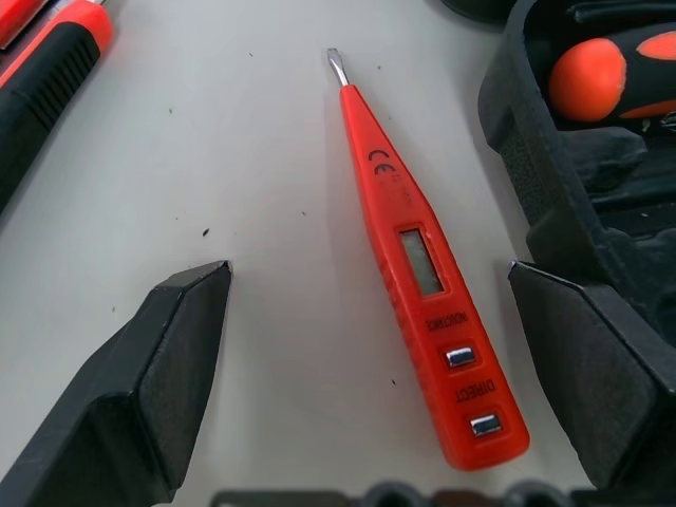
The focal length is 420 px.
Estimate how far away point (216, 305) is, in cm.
9.2
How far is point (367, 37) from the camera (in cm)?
13.4
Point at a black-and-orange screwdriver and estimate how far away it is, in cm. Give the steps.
Pixel: (618, 76)
Opposite edges: (610, 35), (617, 120)
Apparent span = √((617 − 610)² + (120 − 35)²) = 85 px
Actual span ≈ 2.3 cm
Depth = focal length × actual span / apparent span = 420 × 2.3 / 85 = 11.4 cm
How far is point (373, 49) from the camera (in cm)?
13.2
